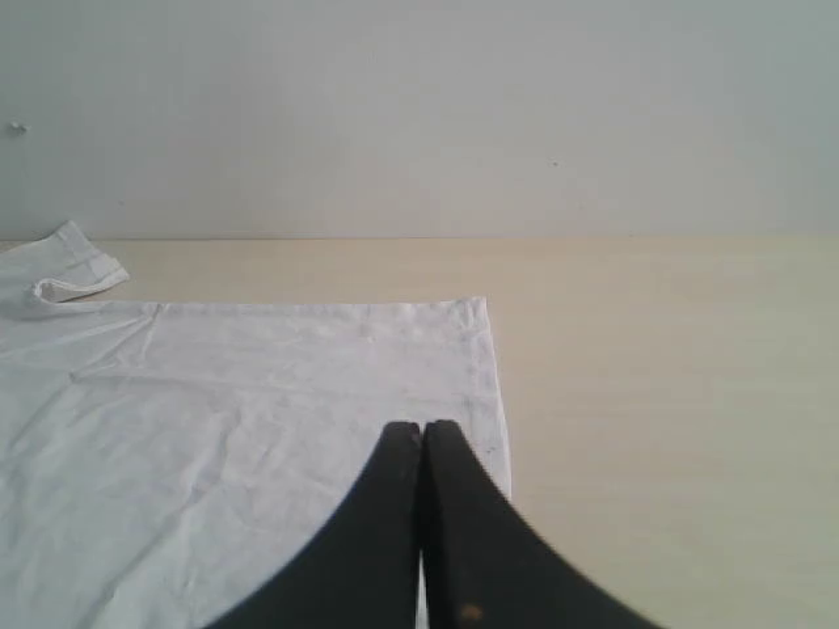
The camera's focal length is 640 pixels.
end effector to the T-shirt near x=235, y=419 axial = 0.27 m.
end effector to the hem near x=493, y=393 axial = 0.29 m.
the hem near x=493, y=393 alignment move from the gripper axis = 0.05 m to the right / 0.15 m down.
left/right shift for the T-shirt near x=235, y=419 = 0.12 m to the left.
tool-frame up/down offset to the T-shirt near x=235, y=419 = 0.16 m down.
